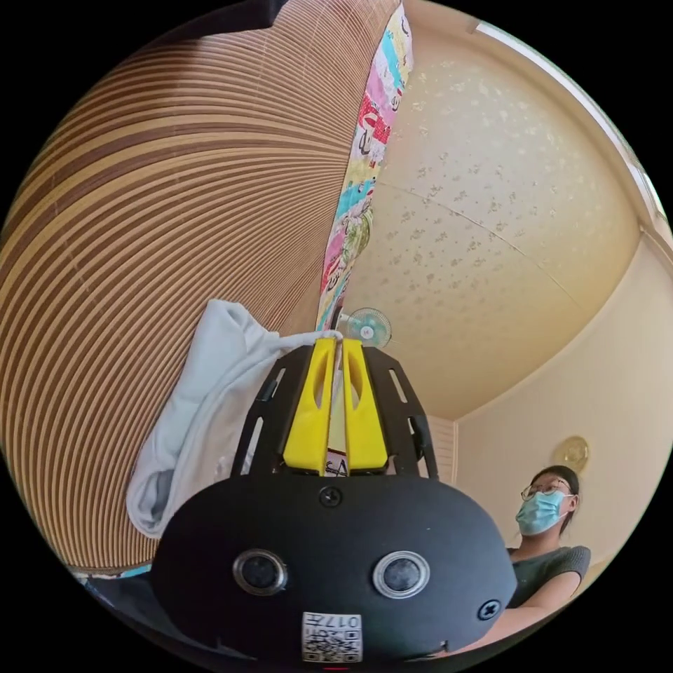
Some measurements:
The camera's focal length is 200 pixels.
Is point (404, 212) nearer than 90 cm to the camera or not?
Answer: No
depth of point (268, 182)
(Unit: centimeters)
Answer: About 18.7 cm from the camera.
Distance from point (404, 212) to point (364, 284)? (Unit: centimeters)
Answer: Around 67.7 cm, point to point.
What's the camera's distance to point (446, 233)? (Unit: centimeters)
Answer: Somewhere near 114.1 cm.
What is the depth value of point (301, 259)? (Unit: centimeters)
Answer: Looks like 43.7 cm.
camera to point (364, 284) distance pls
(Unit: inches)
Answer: Point (364, 284) sits about 64.7 in away.
